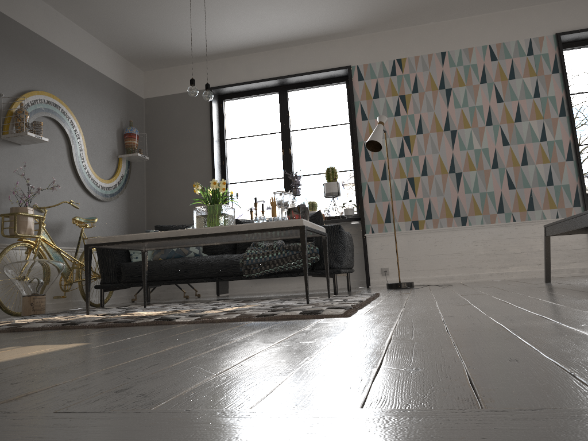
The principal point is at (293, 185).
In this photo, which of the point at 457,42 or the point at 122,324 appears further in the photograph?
the point at 457,42

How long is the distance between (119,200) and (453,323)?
197 inches

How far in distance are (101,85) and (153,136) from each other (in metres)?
1.02

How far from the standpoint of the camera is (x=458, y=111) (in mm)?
5739

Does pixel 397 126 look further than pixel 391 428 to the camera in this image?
Yes

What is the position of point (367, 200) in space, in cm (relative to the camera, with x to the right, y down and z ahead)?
(84, 16, 583)

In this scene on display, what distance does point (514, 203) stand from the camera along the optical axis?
545 centimetres

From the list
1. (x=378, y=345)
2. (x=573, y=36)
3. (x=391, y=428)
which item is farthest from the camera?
(x=573, y=36)

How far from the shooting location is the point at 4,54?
4448 mm

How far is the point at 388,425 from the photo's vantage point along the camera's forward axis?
61 centimetres

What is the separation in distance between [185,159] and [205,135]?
40 centimetres

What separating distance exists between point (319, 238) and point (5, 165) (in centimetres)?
274

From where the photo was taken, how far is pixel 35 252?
4.24 metres

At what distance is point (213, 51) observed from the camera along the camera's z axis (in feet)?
20.9

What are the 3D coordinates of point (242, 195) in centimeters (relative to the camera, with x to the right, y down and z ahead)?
(-401, 75, 3923)

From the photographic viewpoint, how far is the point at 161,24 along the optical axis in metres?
5.60

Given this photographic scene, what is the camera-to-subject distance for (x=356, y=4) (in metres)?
5.44

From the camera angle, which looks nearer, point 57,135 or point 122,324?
point 122,324

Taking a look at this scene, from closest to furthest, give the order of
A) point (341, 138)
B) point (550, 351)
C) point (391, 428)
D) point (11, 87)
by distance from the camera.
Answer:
point (391, 428) < point (550, 351) < point (11, 87) < point (341, 138)

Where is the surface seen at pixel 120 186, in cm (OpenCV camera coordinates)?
(-203, 1, 593)

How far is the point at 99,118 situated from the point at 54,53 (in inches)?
34.5

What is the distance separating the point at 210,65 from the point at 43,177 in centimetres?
268

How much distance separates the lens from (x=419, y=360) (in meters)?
1.03
